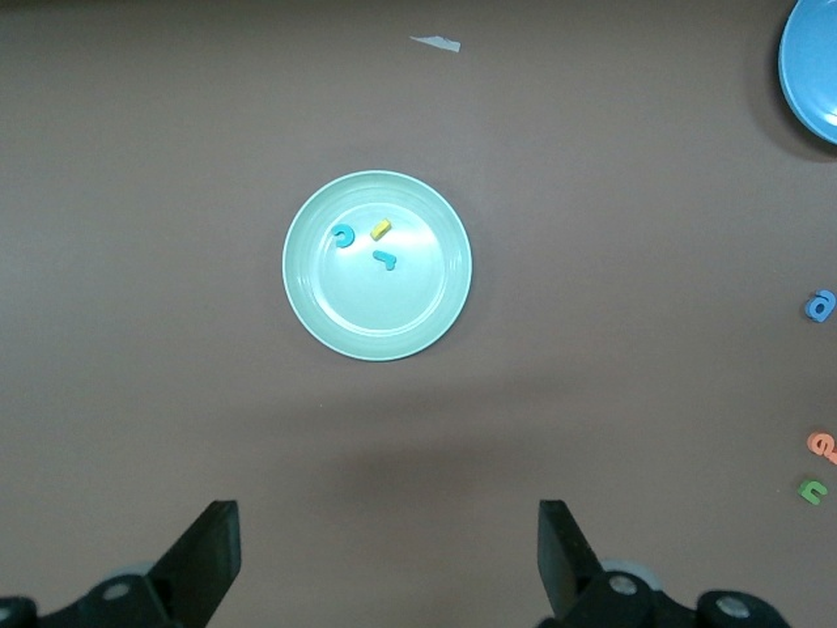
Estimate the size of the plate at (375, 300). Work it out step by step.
Physical size ≈ 19.9 cm
Edge pixels: (310, 198), (444, 332)
Size in pixels = √((444 − 310)² + (332 − 198)²) = 190 px
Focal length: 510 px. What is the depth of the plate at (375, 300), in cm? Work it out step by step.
Distance from the camera = focal length × physical size ÷ size in pixels = 510 × 19.9 ÷ 190 = 53.4 cm
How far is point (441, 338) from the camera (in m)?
0.559
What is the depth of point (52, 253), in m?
0.547
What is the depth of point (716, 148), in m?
0.552
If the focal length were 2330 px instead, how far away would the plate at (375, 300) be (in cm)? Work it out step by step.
Distance from the camera = focal length × physical size ÷ size in pixels = 2330 × 19.9 ÷ 190 = 244.0 cm
